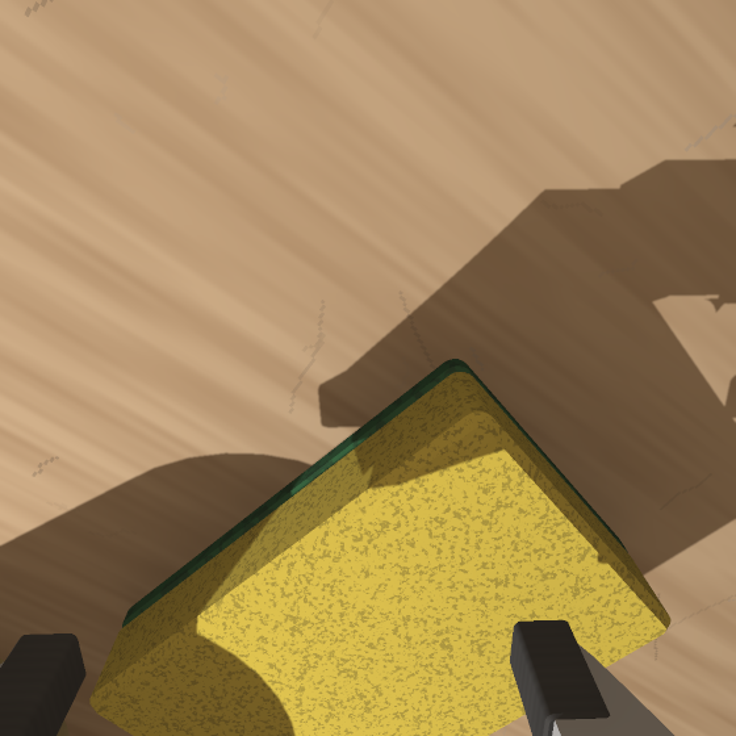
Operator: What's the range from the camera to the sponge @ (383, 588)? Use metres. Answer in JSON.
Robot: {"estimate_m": 0.118}
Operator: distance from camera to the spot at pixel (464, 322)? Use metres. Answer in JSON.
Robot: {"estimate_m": 0.126}
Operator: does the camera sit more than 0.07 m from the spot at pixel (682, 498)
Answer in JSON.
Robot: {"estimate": true}
